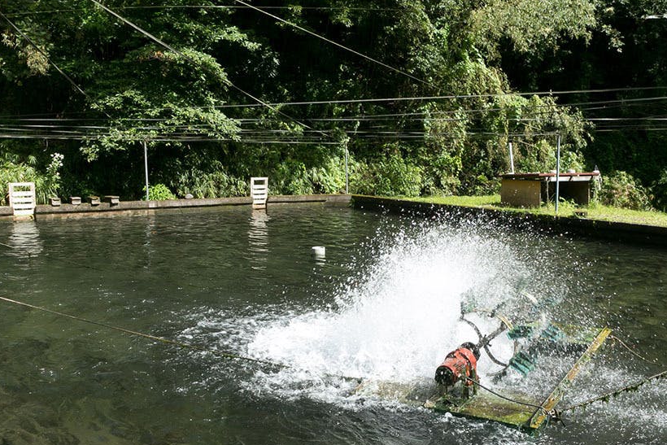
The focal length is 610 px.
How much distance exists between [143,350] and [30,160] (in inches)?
716

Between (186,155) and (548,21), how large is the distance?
1693cm

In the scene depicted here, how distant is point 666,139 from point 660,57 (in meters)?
3.80

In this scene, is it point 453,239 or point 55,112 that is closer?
point 453,239

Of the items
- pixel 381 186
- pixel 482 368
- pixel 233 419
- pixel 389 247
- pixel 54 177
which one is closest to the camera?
pixel 233 419

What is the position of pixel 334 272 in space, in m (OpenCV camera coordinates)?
(0.03, 0.96, 11.77)

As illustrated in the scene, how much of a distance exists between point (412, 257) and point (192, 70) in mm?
14512

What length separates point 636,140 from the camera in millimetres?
29445

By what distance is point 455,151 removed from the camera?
90.9 ft

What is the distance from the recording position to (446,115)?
27.2 m

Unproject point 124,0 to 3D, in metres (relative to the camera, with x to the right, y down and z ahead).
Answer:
(-7.71, -8.20, 23.31)

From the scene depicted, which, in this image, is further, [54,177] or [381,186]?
[381,186]

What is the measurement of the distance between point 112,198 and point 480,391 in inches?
715

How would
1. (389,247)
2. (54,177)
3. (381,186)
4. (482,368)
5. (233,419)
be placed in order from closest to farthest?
(233,419), (482,368), (389,247), (54,177), (381,186)

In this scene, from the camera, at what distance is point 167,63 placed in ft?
76.5

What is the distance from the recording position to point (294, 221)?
1964 centimetres

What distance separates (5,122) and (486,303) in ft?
71.1

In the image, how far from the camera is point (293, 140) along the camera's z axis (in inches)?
1044

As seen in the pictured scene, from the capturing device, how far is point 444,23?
90.1 ft

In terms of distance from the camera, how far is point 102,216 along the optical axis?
2071cm

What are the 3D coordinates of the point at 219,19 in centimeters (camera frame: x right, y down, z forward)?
(-456, -809, 2507)

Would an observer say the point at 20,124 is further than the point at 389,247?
Yes

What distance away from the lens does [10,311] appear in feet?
29.5
